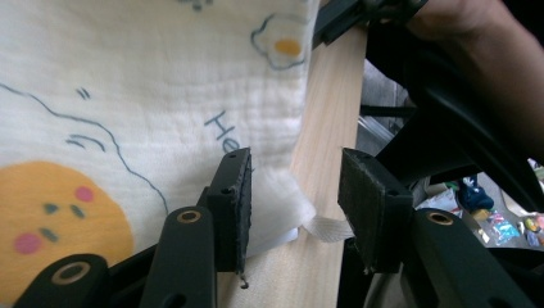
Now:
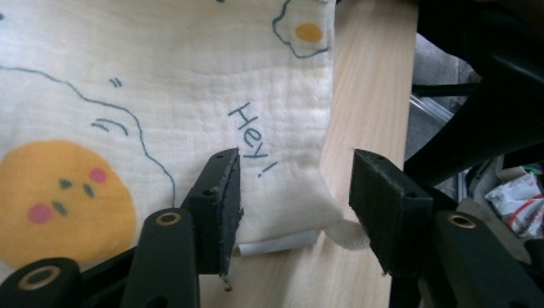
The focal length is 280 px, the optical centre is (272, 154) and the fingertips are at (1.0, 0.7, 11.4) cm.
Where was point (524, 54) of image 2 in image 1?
[450, 91]
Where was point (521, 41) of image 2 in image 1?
[448, 79]
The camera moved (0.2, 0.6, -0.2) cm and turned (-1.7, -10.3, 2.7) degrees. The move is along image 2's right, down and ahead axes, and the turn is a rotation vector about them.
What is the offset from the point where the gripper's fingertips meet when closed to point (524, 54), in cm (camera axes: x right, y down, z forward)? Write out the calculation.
Same point in image 1: (450, 91)
Lens distortion: small
With the camera's turn undone = (450, 91) rotated by (1.7, 10.3, -2.7) degrees = (529, 61)
Disparity in y = 61 - 54 = 7 px, too small to triangulate
Depth by eye ~ 22.7 cm
Right of the camera ~ 20.7 cm
Down from the camera ~ -8.2 cm
From the fingertips = (right, down, depth) - fingertips = (20.7, -8.2, 22.7) - (1.0, 0.7, 11.4) = (19.7, -8.9, 11.3) cm
Would closing now pinch that exact spot? no
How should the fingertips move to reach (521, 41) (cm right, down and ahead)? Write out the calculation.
Same point in image 1: (448, 79)
Lens distortion: small
With the camera's turn undone = (448, 79) rotated by (1.7, 10.3, -2.7) degrees = (526, 47)
Disparity in y = 47 - 41 = 6 px, too small to triangulate
Depth by eye ~ 23.6 cm
Right of the camera ~ 21.3 cm
Down from the camera ~ -9.6 cm
From the fingertips = (right, down, depth) - fingertips = (21.3, -9.6, 23.6) - (1.0, 0.7, 11.4) = (20.3, -10.3, 12.2) cm
Would closing now pinch that exact spot? no
